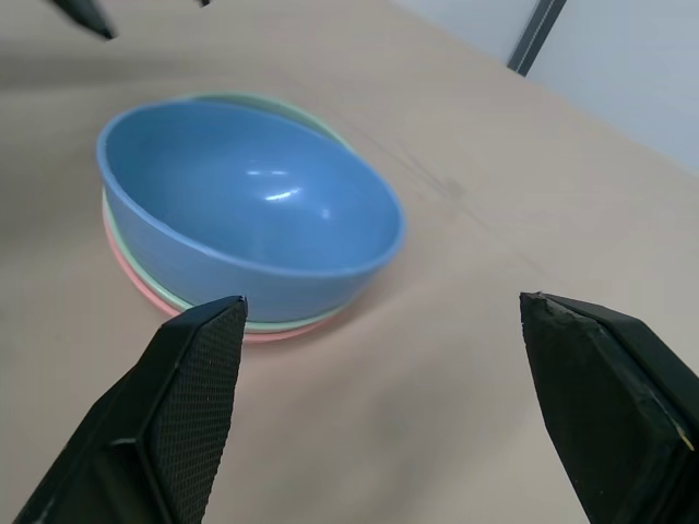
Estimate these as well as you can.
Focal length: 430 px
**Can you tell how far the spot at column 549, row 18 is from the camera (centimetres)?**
Around 80.8 centimetres

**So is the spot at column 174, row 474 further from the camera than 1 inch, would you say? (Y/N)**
Y

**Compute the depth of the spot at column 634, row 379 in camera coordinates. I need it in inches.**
Around 2.4 inches

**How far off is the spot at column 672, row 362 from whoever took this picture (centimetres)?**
Around 6.4 centimetres

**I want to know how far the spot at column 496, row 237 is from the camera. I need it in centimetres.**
Around 36.8 centimetres

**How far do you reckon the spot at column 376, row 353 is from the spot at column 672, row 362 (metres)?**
Around 0.194 metres

